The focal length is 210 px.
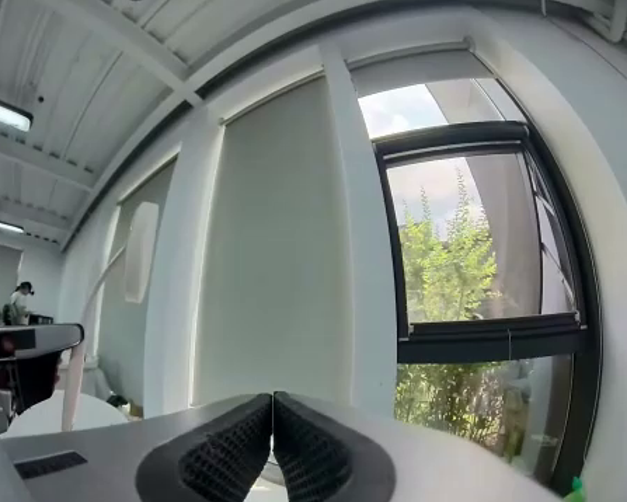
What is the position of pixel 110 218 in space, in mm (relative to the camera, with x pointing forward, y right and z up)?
(1884, -2416, 511)

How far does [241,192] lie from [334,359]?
918 mm

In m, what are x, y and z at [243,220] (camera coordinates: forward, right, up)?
(1.018, -0.342, 0.156)

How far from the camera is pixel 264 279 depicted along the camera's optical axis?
86.8cm

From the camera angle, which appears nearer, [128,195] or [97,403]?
[97,403]

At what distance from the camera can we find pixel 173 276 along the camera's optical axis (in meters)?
0.895

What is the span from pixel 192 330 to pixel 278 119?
1.271 metres

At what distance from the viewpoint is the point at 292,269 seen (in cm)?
83.3

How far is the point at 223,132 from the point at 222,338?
54.27 inches

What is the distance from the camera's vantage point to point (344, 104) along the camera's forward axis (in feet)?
2.838

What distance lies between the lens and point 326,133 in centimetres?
98.6

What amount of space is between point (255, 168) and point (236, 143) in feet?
1.106

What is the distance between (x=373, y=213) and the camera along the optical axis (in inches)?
26.75

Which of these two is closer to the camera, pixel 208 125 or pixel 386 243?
pixel 386 243

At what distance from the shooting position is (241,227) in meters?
1.008

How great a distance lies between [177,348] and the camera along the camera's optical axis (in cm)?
82.6

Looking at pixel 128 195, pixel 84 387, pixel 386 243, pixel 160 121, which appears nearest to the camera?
pixel 386 243

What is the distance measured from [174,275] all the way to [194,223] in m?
0.326

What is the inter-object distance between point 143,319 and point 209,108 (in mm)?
1603

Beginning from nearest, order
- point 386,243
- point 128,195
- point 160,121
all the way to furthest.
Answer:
point 386,243 < point 160,121 < point 128,195

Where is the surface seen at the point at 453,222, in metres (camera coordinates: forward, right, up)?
(0.829, 0.573, 0.129)

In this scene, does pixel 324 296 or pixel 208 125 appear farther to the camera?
pixel 208 125

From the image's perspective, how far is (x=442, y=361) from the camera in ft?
2.266
